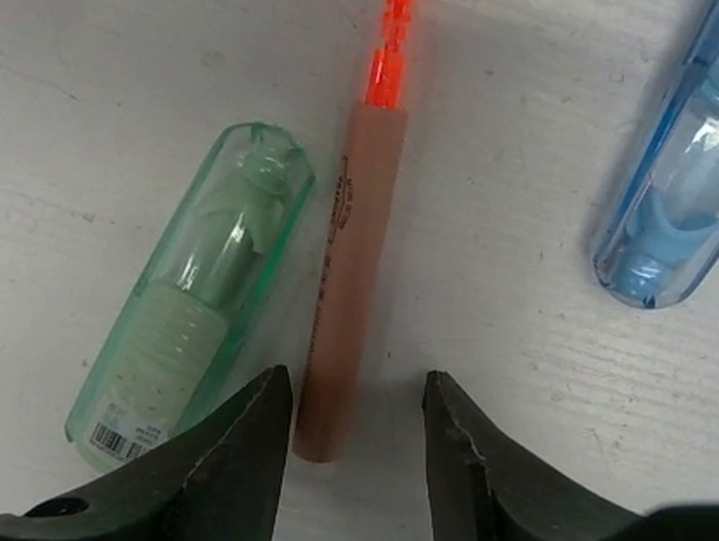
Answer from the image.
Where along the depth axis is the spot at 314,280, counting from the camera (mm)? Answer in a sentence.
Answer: The camera is separated from the spot at 314,280 by 144 mm.
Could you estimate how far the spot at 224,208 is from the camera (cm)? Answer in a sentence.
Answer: The spot at 224,208 is at a depth of 13.3 cm.
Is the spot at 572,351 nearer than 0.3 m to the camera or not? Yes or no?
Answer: Yes.
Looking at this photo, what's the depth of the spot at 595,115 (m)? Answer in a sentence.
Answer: Seen from the camera, the spot at 595,115 lies at a depth of 0.129 m.
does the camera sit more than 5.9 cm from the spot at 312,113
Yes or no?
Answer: Yes.
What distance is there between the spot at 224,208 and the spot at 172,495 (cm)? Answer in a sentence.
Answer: A string stretched from the spot at 224,208 to the spot at 172,495 would measure 6.6 cm.
